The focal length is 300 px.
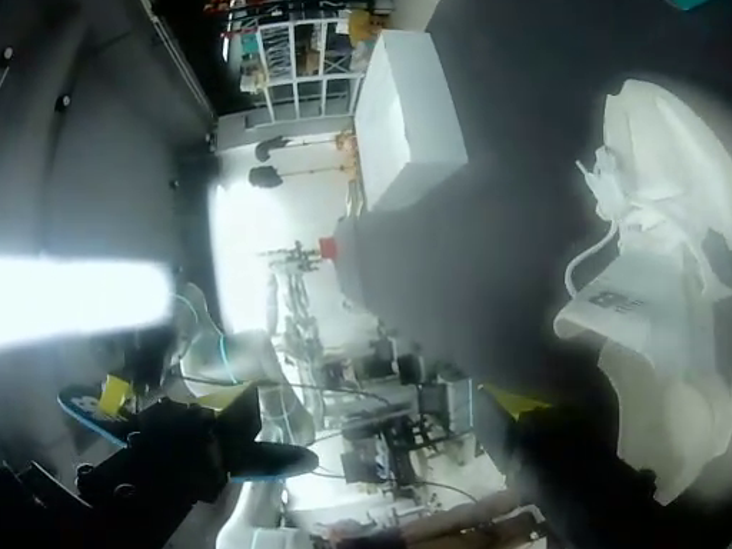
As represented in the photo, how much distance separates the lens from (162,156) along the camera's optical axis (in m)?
3.58

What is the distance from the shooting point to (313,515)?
3952mm

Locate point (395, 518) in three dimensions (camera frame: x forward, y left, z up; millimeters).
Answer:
(3496, -434, -3725)

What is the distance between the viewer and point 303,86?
4.11 m

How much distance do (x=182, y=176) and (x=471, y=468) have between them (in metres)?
5.87

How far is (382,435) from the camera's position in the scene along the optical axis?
204.3 centimetres

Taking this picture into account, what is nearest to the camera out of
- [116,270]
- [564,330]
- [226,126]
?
[564,330]

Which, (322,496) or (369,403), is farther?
(322,496)

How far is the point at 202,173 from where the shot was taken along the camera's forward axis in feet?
14.81

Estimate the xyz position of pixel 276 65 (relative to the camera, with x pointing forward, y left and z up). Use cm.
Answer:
(309.0, 115.9, 270.4)

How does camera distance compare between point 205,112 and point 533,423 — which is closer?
point 533,423

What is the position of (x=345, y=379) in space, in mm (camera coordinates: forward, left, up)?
(3971, 289, -1440)

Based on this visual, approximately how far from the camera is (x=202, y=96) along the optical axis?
3.82 m

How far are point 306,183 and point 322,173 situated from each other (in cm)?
30.4

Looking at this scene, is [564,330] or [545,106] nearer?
[564,330]

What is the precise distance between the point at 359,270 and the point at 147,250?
3334 mm

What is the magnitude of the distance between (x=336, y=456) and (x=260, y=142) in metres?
5.37

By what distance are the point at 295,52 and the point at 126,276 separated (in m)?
3.40

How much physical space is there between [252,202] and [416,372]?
377.0cm

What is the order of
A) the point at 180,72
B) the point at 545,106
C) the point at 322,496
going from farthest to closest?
the point at 322,496 → the point at 180,72 → the point at 545,106

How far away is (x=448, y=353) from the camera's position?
658 millimetres

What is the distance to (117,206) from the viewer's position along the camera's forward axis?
102.57 inches

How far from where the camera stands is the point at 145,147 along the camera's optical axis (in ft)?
10.01
